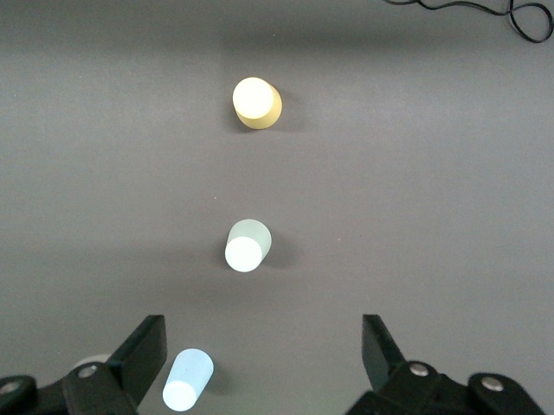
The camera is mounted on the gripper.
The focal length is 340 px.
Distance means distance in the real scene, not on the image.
The vector from the spot at (532, 93) to the spot at (293, 65) has a length of 38.7 cm.
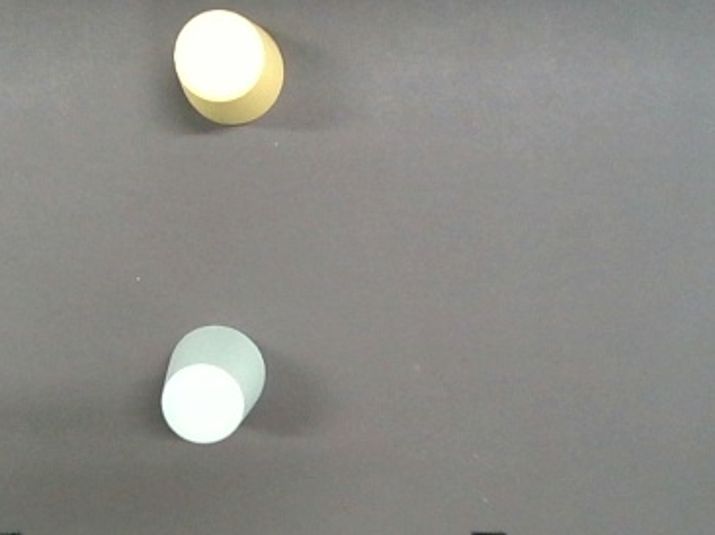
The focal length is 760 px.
The vector from the spot at (493, 108) to the spot at (372, 391) has a length of 23.3 cm.
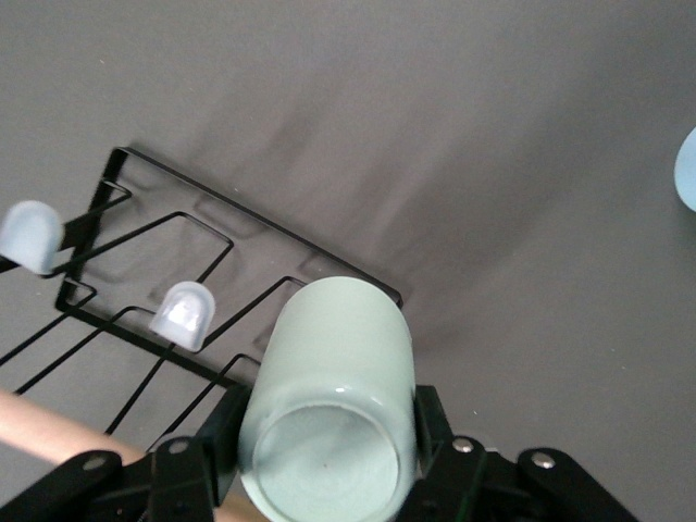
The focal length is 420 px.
The vector from the spot at (575, 288) to the spot at (78, 153) has a length of 37.6 cm.
